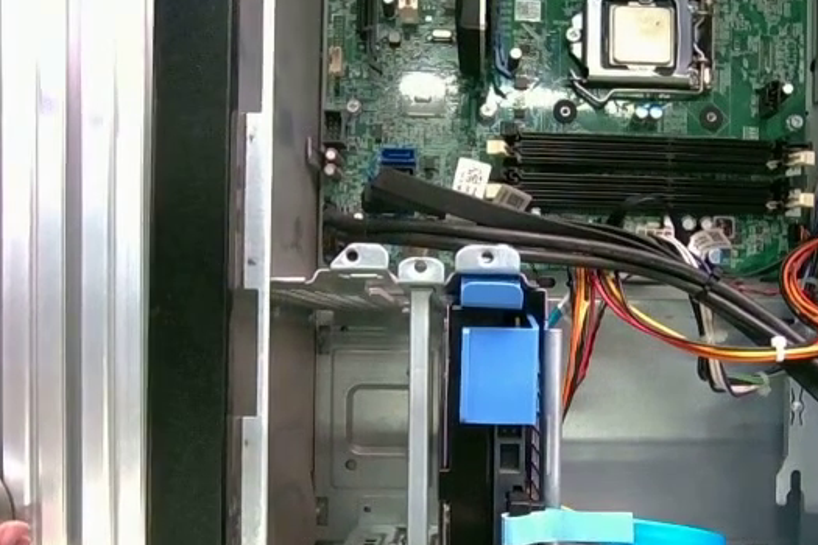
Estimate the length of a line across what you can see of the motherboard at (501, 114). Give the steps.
True span ~ 24.3 cm
Endpoints: (323, 113), (806, 118)
Apparent span = sqrt((806 - 323)**2 + (118 - 113)**2) = 483 px
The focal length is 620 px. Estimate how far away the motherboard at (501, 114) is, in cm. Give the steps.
Distance = focal length * true span / apparent span = 620 * 24.3 / 483 = 31.2 cm
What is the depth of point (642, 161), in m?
0.304
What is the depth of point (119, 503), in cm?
31.7
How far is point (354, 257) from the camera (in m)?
0.167
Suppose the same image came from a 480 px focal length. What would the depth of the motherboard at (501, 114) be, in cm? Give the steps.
Distance = focal length * true span / apparent span = 480 * 24.3 / 483 = 24.1 cm
